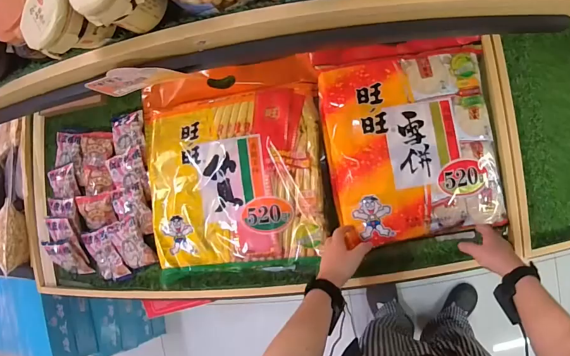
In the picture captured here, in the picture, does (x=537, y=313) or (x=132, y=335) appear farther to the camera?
(x=132, y=335)

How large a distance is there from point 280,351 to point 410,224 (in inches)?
14.69

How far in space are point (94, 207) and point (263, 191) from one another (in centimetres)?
40.7

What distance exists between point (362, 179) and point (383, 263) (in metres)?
0.180

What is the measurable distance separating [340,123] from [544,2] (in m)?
0.435

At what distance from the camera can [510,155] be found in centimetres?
65.4

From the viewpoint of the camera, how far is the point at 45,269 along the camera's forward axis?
880 mm

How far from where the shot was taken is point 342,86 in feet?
2.311

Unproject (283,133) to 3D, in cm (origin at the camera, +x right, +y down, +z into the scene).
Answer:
(-0.3, -8.4, 74.3)

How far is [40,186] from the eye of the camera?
898 millimetres

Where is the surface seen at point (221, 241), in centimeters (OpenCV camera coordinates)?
(-12.9, 12.5, 76.0)

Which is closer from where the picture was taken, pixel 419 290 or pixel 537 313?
pixel 537 313

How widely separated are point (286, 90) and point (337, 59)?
0.117 meters

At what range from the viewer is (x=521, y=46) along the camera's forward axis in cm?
68.1

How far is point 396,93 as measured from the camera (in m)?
0.679

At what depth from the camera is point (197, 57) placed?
44.2 centimetres

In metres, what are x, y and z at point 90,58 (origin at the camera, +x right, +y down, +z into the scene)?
(-0.241, -0.131, 0.406)

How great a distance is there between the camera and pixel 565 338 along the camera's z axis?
0.318 metres

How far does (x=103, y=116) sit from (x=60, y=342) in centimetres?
63.9

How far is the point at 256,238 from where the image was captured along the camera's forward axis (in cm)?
74.1
